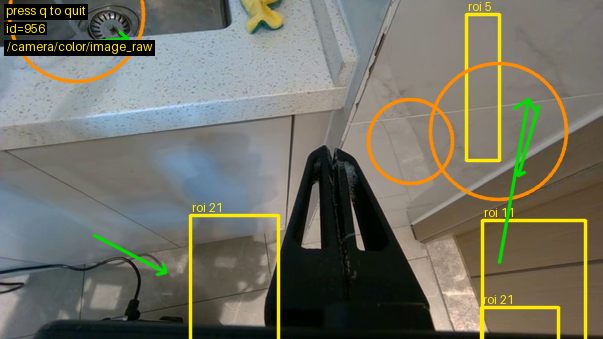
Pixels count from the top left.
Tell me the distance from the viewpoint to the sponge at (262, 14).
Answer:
Approx. 30.7 cm
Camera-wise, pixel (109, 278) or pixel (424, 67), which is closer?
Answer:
Pixel (424, 67)
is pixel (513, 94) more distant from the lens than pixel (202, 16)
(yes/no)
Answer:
No
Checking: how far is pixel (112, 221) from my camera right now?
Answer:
Approx. 62.9 cm
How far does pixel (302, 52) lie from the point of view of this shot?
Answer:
Approx. 31.0 cm
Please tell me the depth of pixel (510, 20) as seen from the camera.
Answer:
Approx. 23.6 cm
